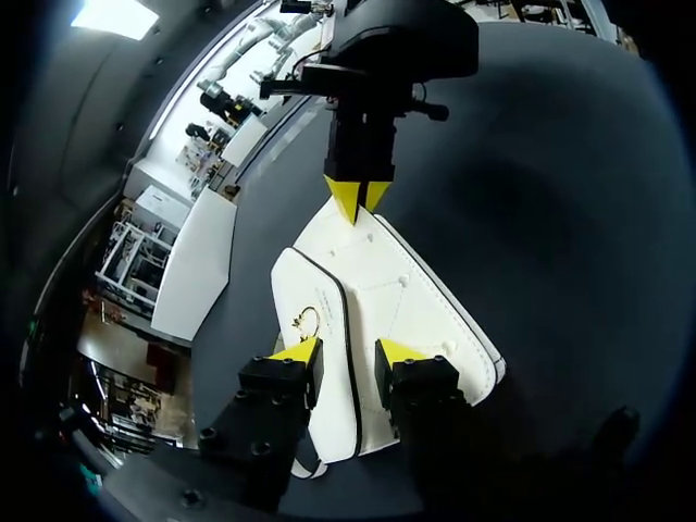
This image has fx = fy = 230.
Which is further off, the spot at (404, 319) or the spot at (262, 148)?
Checking the spot at (404, 319) against the spot at (262, 148), the farther from the camera turns out to be the spot at (262, 148).

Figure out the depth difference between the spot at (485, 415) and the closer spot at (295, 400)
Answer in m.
The depth gap between the spot at (295, 400) and the farther spot at (485, 415) is 0.037 m.

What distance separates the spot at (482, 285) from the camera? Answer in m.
The depth at the spot at (482, 285) is 0.150 m.

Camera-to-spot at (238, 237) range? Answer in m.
The camera sees the spot at (238, 237) at a depth of 0.576 m.

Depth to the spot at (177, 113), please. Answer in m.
The spot at (177, 113) is at a depth of 3.349 m.

